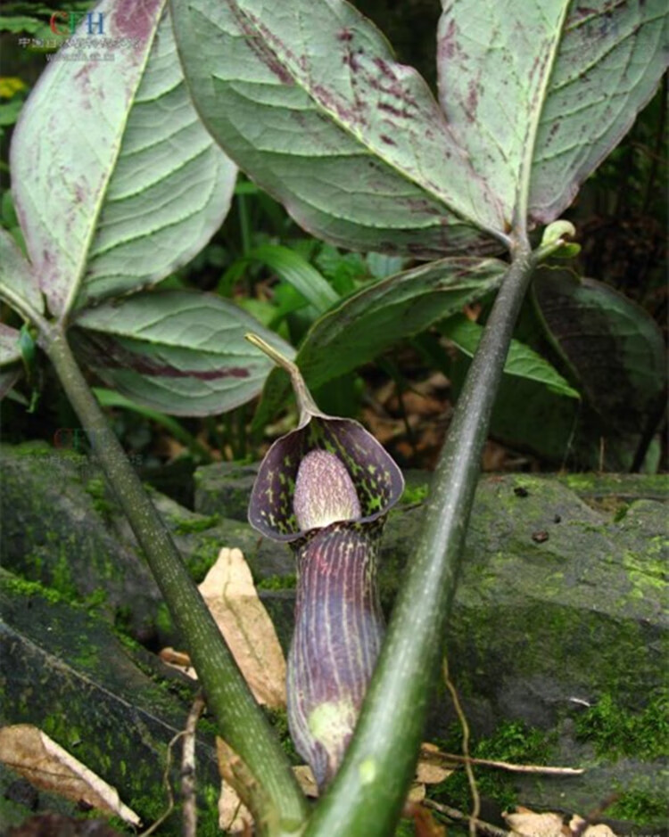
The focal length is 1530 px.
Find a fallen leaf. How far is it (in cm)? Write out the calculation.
Position in the image: (246, 626)
Edge pixels: (219, 553), (278, 708)
Size in pixels = √((278 - 219)² + (708 - 553)²) = 166 px
Physical size ≈ 5.5 cm
Distance from the camera = focal length × physical size / size in pixels = 1530 × 5.5 / 166 = 50.7 cm
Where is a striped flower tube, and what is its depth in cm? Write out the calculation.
Position in the image: (331, 568)
Edge pixels: (288, 361), (331, 778)
Size in pixels = √((331 - 288)² + (778 - 361)²) = 419 px
Physical size ≈ 12.0 cm
Distance from the camera = focal length × physical size / size in pixels = 1530 × 12.0 / 419 = 43.8 cm
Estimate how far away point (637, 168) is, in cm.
66.3
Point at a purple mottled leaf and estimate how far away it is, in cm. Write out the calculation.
Position in the image: (175, 351)
Edge pixels: (71, 335), (291, 355)
Size in pixels = √((291 - 71)² + (355 - 335)²) = 221 px
Physical size ≈ 8.0 cm
Distance from the camera = focal length × physical size / size in pixels = 1530 × 8.0 / 221 = 55.4 cm
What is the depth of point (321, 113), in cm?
49.3
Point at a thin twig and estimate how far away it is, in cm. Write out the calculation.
Position in the image: (499, 765)
Edge pixels: (421, 754), (583, 772)
Size in pixels = √((583 - 421)² + (772 - 754)²) = 163 px
Physical size ≈ 4.9 cm
Distance from the camera = focal length × physical size / size in pixels = 1530 × 4.9 / 163 = 46.0 cm
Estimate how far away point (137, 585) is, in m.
0.542
